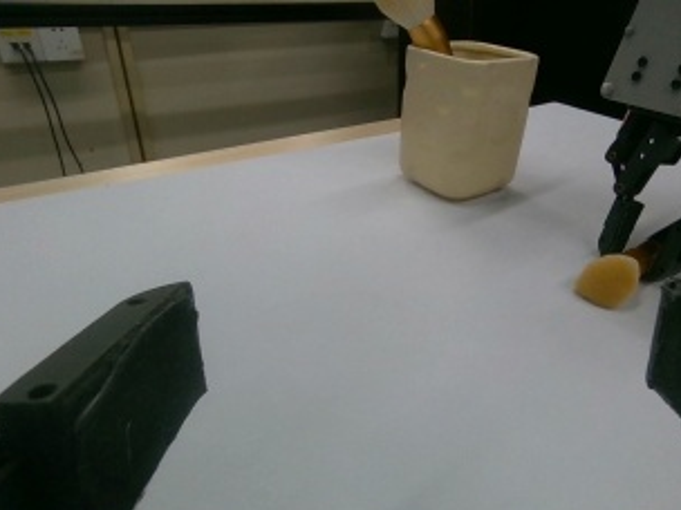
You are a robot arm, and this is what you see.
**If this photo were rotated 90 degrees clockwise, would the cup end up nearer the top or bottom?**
bottom

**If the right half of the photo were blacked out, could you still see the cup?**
no

